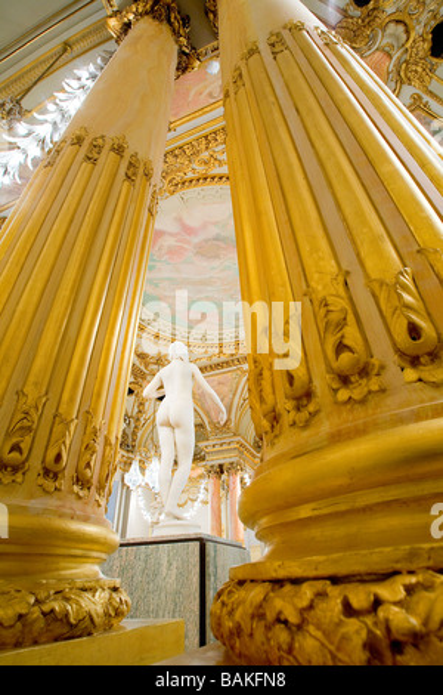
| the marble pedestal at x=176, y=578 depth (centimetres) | 291 |
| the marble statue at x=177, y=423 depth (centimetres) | 390 |
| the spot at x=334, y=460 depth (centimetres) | 131 |
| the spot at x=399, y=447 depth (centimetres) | 127 |
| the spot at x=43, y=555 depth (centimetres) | 164 |
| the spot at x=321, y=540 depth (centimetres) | 131 |
